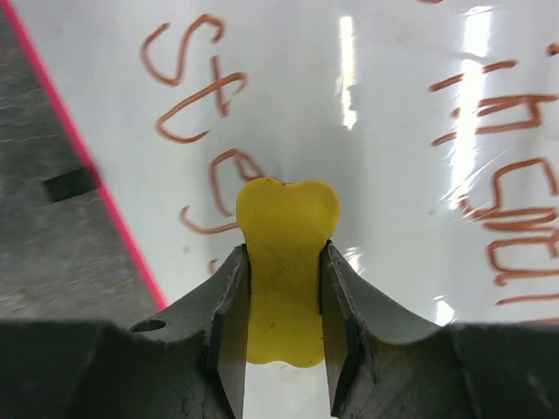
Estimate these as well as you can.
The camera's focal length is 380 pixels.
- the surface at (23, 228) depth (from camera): 22.1cm.
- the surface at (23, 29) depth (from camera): 20.1cm.
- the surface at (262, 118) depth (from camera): 18.3cm.
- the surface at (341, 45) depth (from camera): 16.5cm.
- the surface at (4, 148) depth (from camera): 21.7cm.
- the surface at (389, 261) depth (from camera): 18.6cm.
